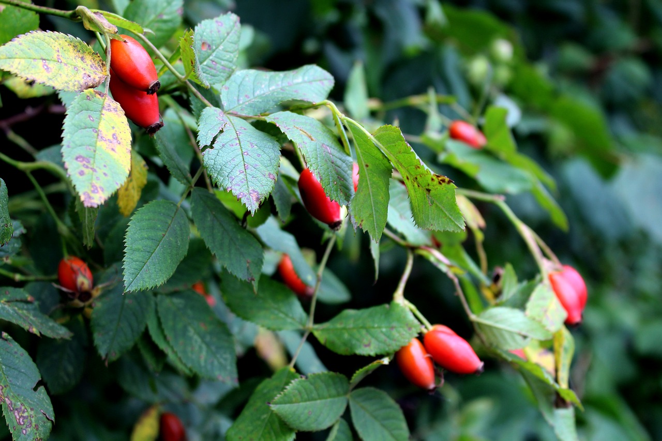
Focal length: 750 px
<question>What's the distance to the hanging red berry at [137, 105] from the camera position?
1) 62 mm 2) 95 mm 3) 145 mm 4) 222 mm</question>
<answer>4</answer>
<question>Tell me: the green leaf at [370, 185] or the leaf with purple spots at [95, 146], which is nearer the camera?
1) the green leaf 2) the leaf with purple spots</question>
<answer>2</answer>
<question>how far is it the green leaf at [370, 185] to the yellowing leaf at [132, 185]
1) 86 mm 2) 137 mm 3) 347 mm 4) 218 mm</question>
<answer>1</answer>
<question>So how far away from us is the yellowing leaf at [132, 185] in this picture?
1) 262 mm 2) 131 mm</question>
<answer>1</answer>
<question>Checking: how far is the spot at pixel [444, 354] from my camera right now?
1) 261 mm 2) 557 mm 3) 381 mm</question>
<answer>1</answer>
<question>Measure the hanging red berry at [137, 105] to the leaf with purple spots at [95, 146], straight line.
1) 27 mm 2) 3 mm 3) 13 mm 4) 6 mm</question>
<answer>1</answer>
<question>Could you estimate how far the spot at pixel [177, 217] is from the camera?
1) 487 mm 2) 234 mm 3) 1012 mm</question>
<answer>2</answer>
